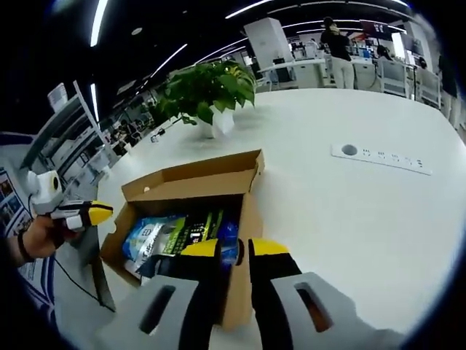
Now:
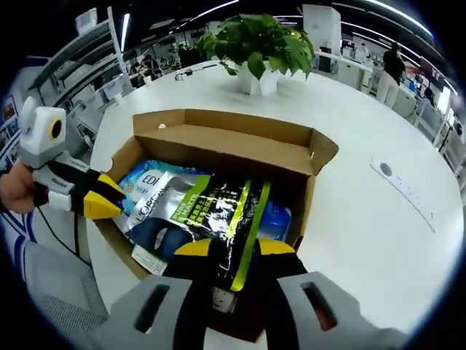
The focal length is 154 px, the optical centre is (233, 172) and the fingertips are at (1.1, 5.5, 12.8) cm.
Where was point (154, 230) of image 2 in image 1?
[153, 263]
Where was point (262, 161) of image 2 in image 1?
[213, 195]
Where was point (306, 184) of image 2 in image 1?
[242, 201]
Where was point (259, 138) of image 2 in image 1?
[218, 175]
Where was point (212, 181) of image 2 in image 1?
[187, 220]
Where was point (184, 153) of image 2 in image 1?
[166, 206]
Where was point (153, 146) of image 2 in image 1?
[143, 206]
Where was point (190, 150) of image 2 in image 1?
[169, 202]
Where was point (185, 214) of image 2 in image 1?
[171, 247]
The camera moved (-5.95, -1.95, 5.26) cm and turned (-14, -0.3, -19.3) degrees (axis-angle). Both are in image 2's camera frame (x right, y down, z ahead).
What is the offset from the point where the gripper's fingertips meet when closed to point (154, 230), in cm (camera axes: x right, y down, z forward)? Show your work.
In image 1: (153, 263)
Lens distortion: too large to triangulate
Estimated depth ≈ 14.0 cm
Right of the camera ≈ -8.4 cm
Down from the camera ≈ 6.2 cm
Offset = (right, down, depth) - fingertips = (-8.4, 6.2, 14.0) - (1.1, 5.5, 12.8) = (-9.5, 0.7, 1.2) cm
Would closing now pinch that exact spot? no
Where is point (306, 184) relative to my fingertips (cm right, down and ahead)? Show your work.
In image 1: (242, 201)
Lens distortion: too large to triangulate
Estimated depth ≈ 13.3 cm
Right of the camera ≈ 6.8 cm
Down from the camera ≈ 1.2 cm
Offset = (right, down, depth) - fingertips = (6.8, 1.2, 13.3) - (1.1, 5.5, 12.8) = (5.7, -4.3, 0.5) cm
Would closing now pinch that exact spot? no
